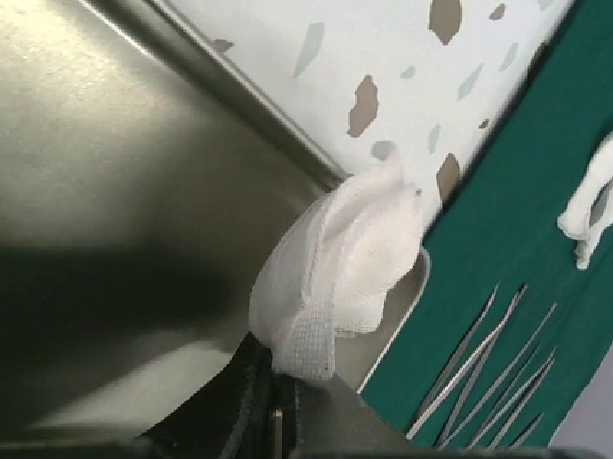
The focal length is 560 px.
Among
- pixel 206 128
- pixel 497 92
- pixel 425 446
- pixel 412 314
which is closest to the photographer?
pixel 206 128

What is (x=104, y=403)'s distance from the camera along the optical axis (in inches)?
5.12

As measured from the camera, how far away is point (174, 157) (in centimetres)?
11.4

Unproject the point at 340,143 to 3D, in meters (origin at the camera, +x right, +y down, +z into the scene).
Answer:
(0.009, -0.023, 0.151)

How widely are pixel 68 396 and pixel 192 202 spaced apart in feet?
0.16

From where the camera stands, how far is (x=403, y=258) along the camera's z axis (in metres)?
0.13

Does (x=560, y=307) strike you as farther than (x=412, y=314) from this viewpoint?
Yes

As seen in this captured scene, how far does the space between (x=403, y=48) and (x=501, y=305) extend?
198mm

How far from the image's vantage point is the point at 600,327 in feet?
1.92

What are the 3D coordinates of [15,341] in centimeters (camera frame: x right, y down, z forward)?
(-5.5, 2.1, 10.7)

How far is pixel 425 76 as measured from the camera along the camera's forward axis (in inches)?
6.54

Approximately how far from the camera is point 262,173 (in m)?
0.13

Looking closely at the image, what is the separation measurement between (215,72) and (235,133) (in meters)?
0.01

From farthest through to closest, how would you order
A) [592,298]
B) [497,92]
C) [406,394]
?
[592,298]
[406,394]
[497,92]

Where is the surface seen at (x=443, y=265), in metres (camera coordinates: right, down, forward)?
(0.056, 0.015, 0.228)

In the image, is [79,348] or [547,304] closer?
[79,348]

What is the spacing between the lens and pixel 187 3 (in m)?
0.10

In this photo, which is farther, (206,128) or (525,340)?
(525,340)

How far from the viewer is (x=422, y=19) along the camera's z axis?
0.15 meters

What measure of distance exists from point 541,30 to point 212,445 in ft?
0.65

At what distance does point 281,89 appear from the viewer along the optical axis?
0.420 feet

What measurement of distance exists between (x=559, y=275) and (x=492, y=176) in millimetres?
184

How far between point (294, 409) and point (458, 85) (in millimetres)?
132
